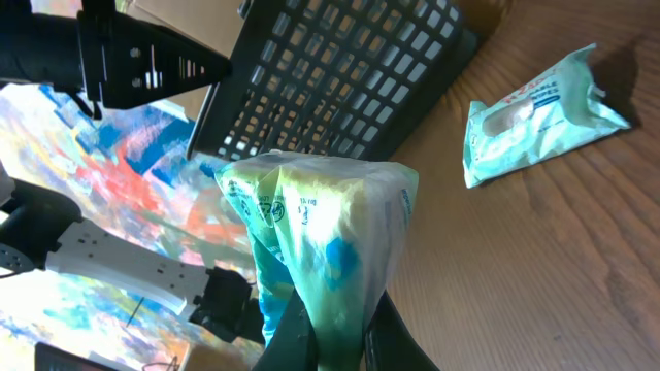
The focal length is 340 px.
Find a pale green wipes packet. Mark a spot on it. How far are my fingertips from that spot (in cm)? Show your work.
Where the fingertips would meet: at (326, 306), depth ≈ 9.5 cm
Pale green wipes packet: at (551, 117), depth ≈ 23.4 cm
Ahead = object depth − fingertip depth = 23.4 − 9.5 = 13.9 cm
Right of the fingertips ≈ 15.8 cm
Down from the fingertips ≈ -8.1 cm
Straight-line distance = √(ahead² + right² + down²) = √(13.9² + 15.8² + (-8.1)²) = 22.5 cm
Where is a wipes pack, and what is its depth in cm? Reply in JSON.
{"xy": [324, 206], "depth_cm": 7.0}
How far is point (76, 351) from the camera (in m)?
1.552
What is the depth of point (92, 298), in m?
1.400
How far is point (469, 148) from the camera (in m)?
0.303
